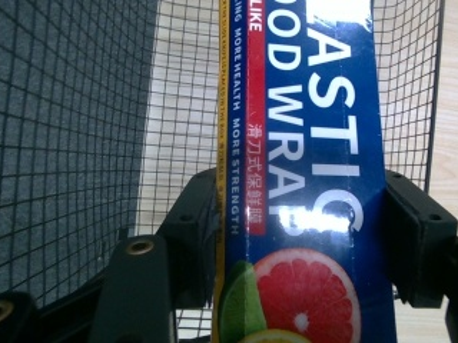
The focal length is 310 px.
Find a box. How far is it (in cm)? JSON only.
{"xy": [304, 292], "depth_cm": 7.8}
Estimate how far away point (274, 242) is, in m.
0.079
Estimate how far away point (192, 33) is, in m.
0.342
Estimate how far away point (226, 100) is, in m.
0.089
